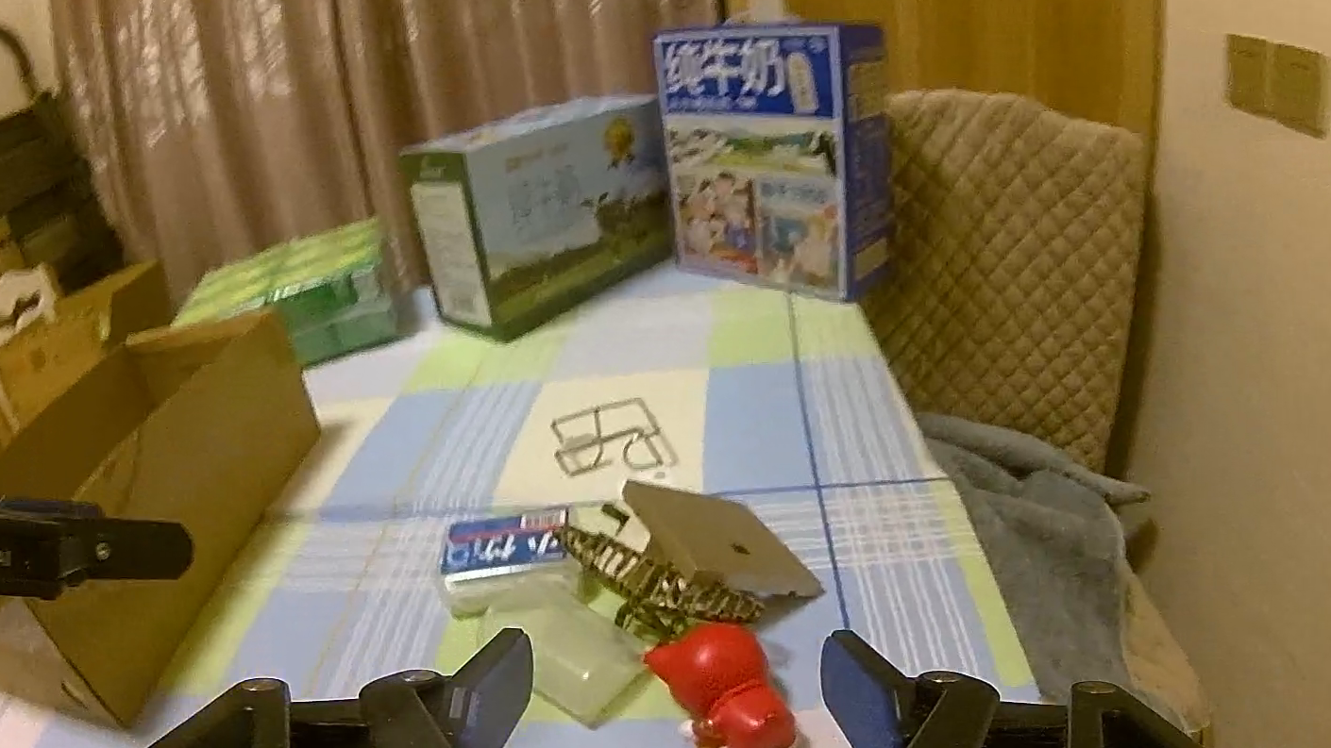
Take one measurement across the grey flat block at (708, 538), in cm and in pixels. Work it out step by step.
Physical size ≈ 9.9 cm
Edges: (636, 518), (806, 566)
Apparent size = √((806 − 636)² + (566 − 518)²) = 177 px
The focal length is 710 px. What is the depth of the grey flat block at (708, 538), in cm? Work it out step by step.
Distance = focal length × physical size ÷ apparent size = 710 × 9.9 ÷ 177 = 39.7 cm
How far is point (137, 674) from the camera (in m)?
0.34
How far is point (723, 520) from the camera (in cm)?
40.2
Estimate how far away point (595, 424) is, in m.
0.55
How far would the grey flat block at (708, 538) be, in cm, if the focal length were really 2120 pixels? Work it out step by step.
Distance = focal length × physical size ÷ apparent size = 2120 × 9.9 ÷ 177 = 118.6 cm
